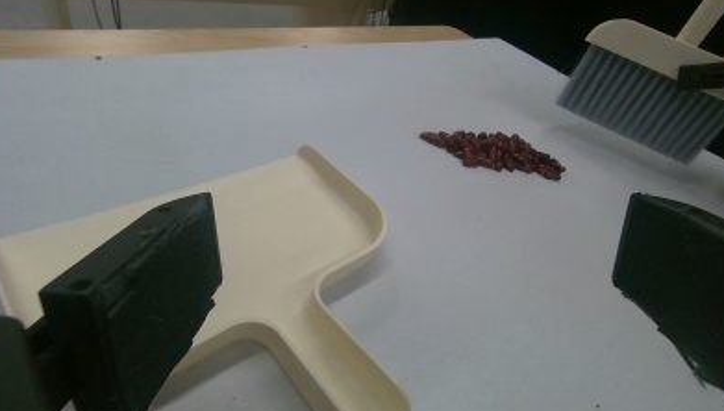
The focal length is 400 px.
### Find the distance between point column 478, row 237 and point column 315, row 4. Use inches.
63.8 inches

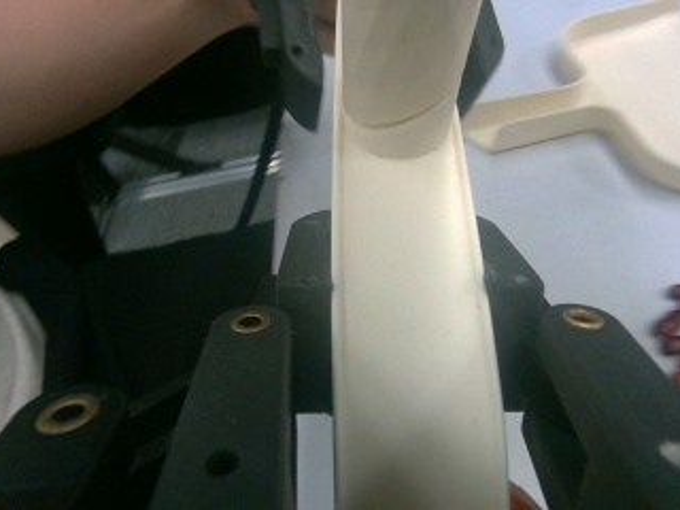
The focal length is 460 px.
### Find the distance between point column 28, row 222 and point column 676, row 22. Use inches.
20.7 inches

